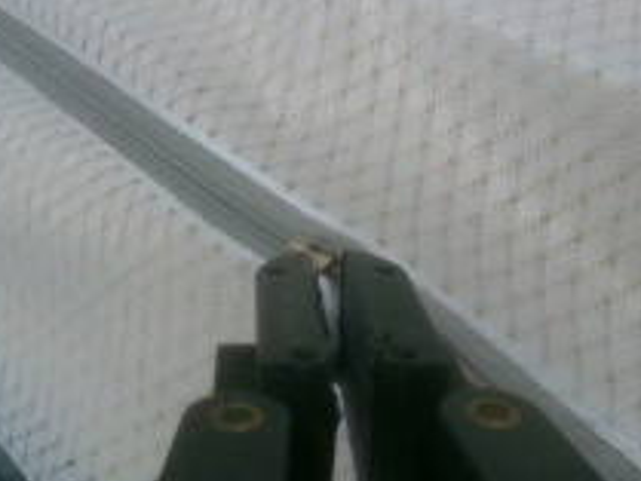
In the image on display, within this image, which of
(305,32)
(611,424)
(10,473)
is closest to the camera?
(611,424)

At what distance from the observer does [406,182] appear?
15.8 cm

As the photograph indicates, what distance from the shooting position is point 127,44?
0.191m

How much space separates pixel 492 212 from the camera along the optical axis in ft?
0.495

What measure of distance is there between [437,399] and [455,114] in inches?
3.71

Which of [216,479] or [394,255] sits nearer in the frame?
[216,479]

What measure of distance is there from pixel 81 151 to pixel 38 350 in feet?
0.191

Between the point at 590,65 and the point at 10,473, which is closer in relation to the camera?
the point at 590,65

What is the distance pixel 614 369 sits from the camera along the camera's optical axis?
5.46 inches

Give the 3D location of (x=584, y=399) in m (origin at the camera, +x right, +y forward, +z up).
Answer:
(0.053, 0.139, -0.033)

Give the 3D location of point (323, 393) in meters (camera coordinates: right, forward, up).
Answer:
(0.000, 0.079, -0.018)

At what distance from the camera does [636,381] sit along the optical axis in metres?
0.137

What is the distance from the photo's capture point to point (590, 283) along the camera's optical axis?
0.468 ft

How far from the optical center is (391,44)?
0.537 ft

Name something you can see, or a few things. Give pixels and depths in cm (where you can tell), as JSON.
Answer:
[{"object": "zipper", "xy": [75, 108], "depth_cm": 19.3}, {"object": "mesh bag", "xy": [611, 154]}]

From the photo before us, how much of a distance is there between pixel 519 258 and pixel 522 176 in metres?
0.018

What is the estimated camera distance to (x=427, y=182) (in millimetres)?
157
